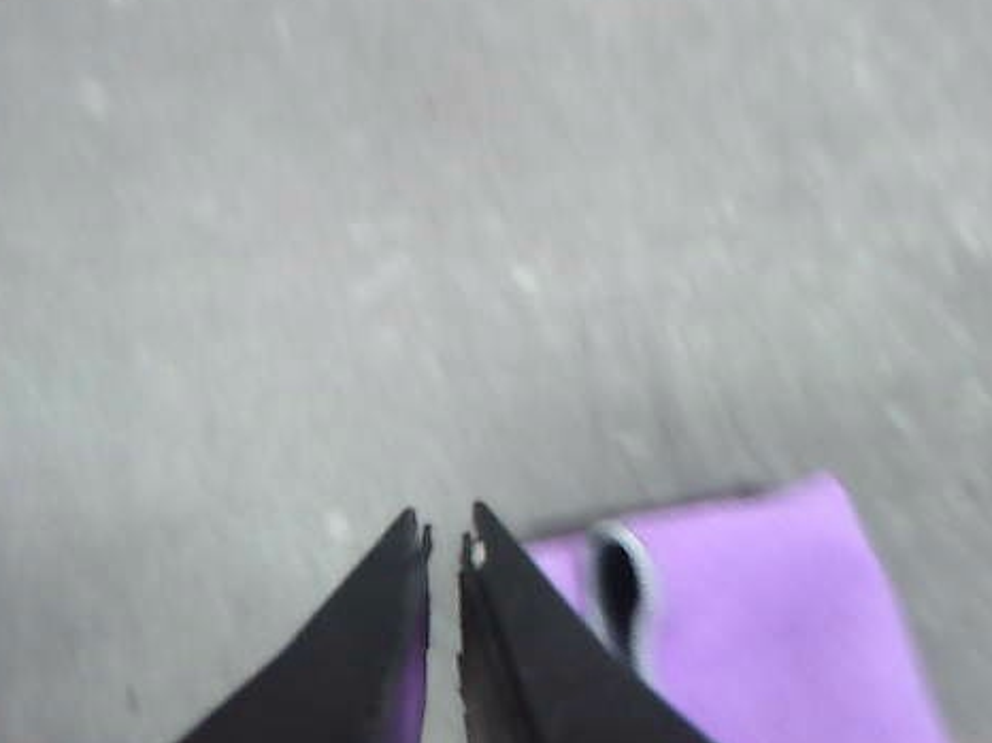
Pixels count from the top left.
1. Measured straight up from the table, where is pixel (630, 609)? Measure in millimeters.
23 mm.
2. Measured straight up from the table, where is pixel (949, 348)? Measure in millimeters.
0 mm.
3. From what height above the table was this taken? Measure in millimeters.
333 mm.
